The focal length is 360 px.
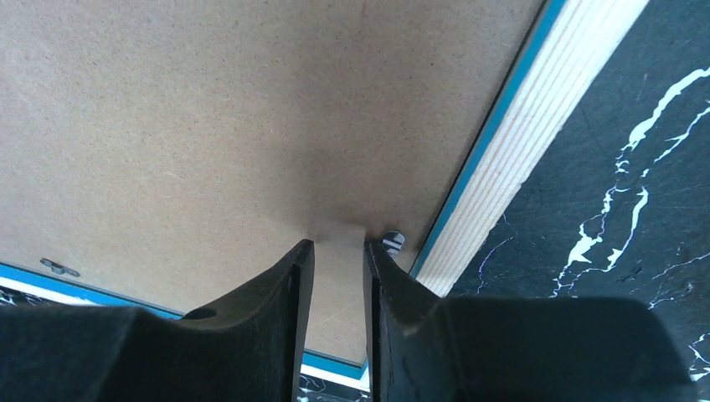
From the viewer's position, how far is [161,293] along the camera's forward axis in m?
0.23

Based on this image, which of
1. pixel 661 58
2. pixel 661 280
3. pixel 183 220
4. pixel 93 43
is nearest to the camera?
pixel 661 58

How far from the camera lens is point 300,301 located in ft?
0.37

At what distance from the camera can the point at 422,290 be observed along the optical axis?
3.60 inches

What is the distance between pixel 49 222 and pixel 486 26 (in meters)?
0.23

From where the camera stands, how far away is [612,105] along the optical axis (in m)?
0.10

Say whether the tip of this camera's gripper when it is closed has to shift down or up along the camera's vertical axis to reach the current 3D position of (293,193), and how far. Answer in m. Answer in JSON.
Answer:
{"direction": "up", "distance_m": 0.022}

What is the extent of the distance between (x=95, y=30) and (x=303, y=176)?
0.08m

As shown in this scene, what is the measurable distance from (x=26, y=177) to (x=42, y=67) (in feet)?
0.24

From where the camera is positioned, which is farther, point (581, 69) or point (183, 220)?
point (183, 220)

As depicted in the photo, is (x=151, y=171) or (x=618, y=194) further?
(x=151, y=171)

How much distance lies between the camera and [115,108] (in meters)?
0.14

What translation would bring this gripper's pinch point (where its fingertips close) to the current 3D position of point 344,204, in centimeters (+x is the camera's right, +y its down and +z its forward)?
(0.3, -1.8, -0.2)

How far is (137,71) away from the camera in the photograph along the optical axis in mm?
123

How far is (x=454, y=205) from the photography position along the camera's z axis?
138 millimetres

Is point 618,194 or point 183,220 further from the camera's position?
point 183,220

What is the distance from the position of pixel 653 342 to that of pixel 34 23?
0.17 meters

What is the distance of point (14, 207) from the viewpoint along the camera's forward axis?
192 millimetres

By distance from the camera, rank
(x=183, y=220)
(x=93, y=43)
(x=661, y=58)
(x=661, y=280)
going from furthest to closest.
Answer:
(x=183, y=220)
(x=661, y=280)
(x=93, y=43)
(x=661, y=58)

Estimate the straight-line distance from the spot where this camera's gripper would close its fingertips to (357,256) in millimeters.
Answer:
22

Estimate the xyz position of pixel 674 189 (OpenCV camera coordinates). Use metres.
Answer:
(0.103, -0.005, 0.116)

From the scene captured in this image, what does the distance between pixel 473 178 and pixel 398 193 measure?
0.091ft

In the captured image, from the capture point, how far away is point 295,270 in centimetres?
10.9

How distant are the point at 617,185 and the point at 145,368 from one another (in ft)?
0.45

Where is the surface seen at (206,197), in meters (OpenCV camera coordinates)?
(-0.066, -0.003, 0.159)

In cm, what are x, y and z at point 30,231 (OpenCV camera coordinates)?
(-18.7, 1.5, 20.7)

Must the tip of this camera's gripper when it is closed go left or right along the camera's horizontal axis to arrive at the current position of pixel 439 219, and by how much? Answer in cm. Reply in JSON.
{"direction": "right", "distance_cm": 4.1}
